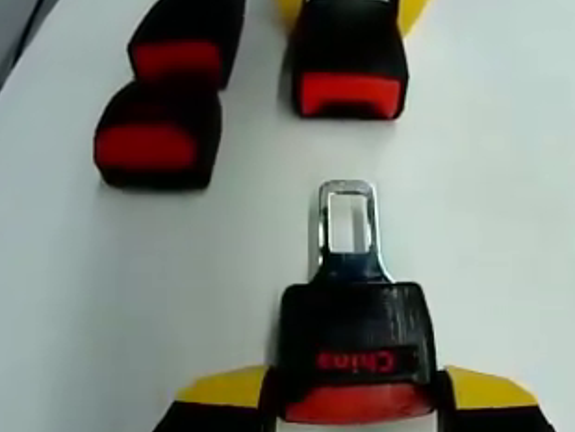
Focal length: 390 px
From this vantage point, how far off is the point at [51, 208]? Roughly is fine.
Its depth is about 7in.
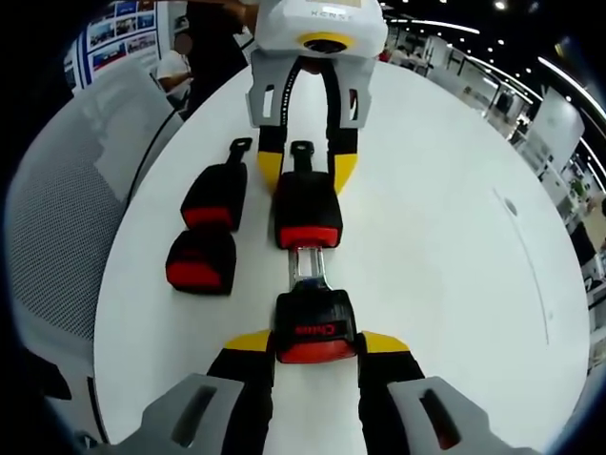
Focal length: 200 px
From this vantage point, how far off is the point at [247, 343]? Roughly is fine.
Its depth is about 3in.
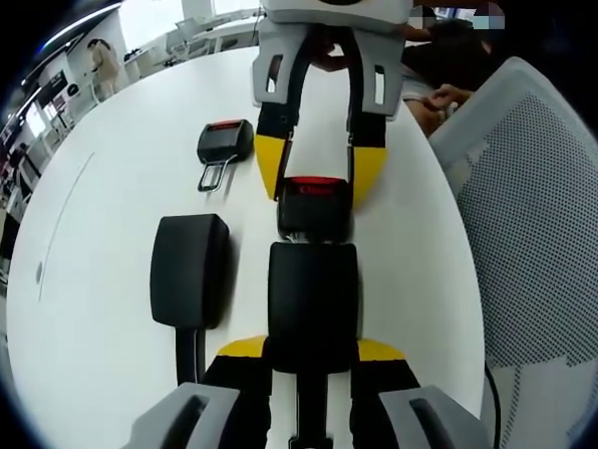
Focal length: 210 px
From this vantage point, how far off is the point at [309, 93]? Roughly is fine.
Its depth is about 10in.
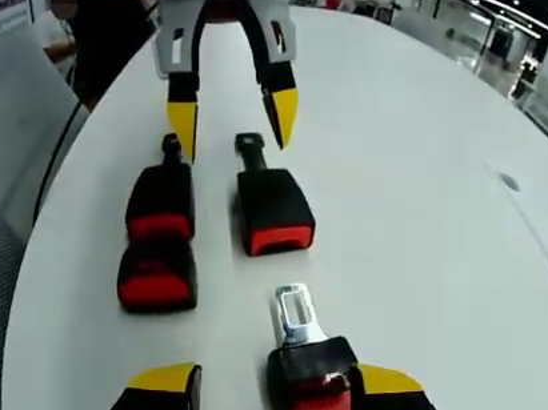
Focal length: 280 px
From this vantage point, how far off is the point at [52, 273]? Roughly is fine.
Its depth is about 7in.
